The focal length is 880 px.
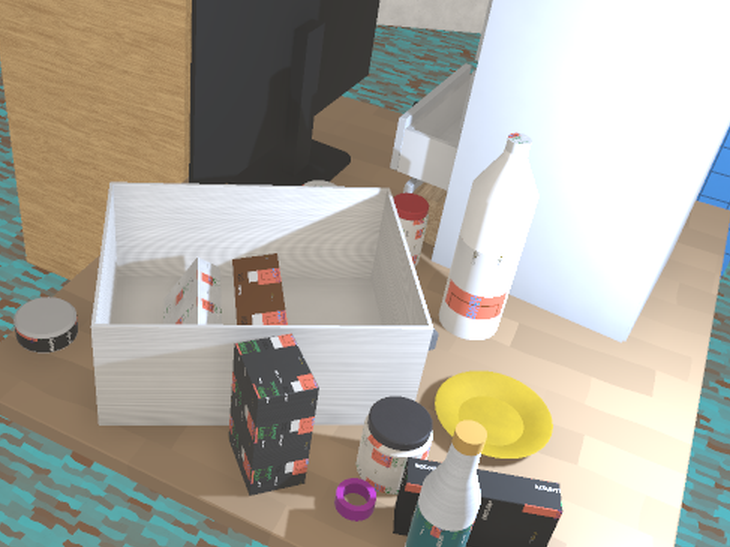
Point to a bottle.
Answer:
(445, 513)

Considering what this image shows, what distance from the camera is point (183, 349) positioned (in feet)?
3.34

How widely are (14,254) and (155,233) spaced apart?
1.70 meters

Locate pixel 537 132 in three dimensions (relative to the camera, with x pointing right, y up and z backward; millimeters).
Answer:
(234, 194, -1244)

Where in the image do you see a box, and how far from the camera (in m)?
(272, 412), 0.951 m

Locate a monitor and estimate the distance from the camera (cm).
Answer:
(279, 45), 138.9 cm

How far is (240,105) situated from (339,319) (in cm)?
36.7

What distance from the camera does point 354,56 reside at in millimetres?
1674

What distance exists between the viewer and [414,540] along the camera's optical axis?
939mm

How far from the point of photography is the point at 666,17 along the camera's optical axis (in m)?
1.09

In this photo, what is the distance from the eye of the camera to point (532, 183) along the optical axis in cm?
117.6

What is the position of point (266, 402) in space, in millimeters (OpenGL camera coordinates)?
(-107, -138, -936)

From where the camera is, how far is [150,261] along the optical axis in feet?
4.25

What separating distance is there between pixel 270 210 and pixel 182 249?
14.7cm

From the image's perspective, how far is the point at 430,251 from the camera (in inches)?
57.72

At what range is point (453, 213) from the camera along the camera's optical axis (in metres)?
1.38

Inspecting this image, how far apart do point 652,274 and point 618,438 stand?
0.24m
